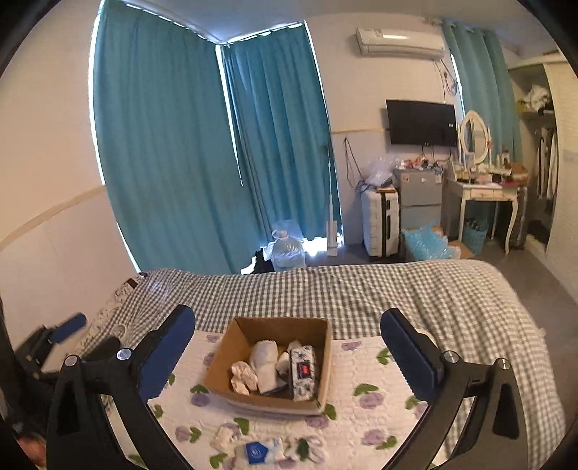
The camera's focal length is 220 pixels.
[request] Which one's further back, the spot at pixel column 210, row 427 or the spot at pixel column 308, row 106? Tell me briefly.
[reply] That's the spot at pixel column 308, row 106.
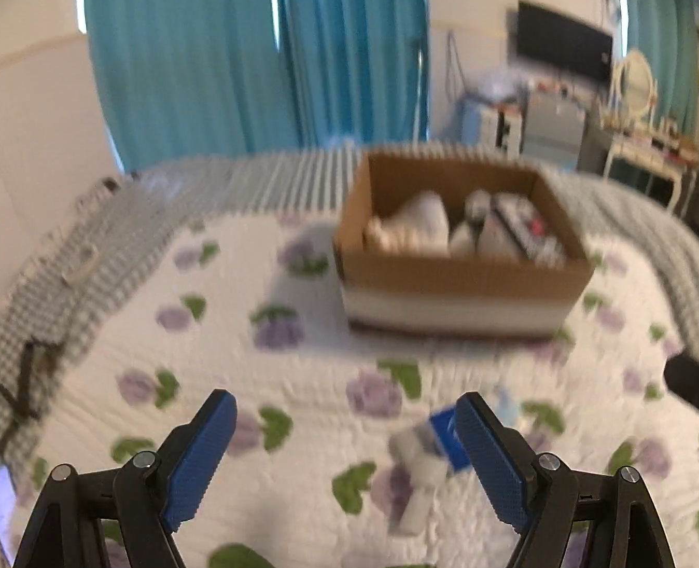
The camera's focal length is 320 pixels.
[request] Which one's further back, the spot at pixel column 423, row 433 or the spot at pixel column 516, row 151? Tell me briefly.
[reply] That's the spot at pixel column 516, row 151.
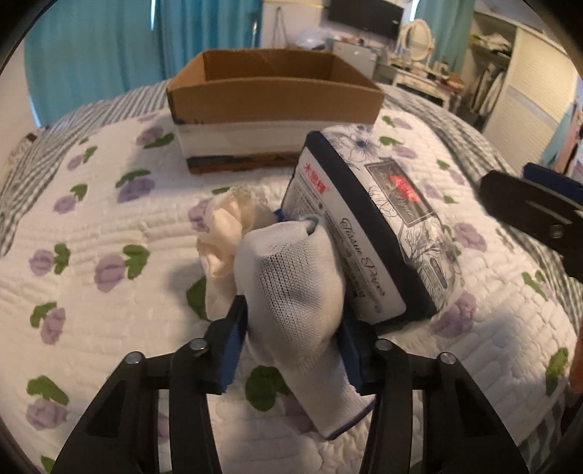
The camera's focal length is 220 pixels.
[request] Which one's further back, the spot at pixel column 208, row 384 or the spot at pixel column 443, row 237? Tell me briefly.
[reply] That's the spot at pixel column 443, row 237.
